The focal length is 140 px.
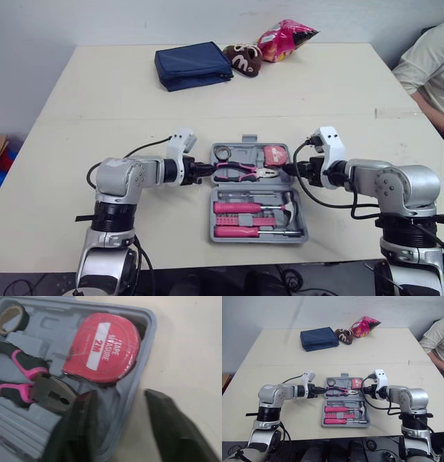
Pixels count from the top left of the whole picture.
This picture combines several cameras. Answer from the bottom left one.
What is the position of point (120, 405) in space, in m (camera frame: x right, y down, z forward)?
(0.007, 0.019, 0.101)

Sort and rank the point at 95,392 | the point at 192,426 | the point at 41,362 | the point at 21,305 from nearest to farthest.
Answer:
1. the point at 192,426
2. the point at 95,392
3. the point at 41,362
4. the point at 21,305

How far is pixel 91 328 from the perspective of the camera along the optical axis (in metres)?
0.117

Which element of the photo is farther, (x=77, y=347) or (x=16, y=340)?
(x=16, y=340)

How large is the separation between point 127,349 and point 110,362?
0.053 feet

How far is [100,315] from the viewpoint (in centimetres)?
11.8

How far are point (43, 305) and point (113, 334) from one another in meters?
0.104

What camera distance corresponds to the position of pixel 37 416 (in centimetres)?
11.7

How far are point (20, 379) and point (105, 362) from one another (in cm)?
10.2

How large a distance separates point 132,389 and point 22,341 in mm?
132

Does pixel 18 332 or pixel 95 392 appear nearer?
pixel 95 392

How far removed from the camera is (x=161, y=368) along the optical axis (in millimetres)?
119

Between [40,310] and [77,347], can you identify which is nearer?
[77,347]

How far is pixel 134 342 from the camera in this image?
4.15 inches

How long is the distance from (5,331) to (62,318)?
0.247 feet

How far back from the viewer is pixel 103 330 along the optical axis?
4.46 inches

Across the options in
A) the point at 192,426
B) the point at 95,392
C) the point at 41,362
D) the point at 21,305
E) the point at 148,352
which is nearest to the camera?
the point at 192,426

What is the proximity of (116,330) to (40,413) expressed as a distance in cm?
9.5

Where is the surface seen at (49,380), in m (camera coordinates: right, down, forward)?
(-0.052, 0.001, 0.116)

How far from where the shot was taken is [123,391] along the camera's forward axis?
0.103 meters

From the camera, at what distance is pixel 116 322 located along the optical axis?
11.2 cm

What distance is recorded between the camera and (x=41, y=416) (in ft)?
0.378

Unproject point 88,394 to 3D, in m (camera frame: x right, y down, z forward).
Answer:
(-0.013, 0.009, 0.080)
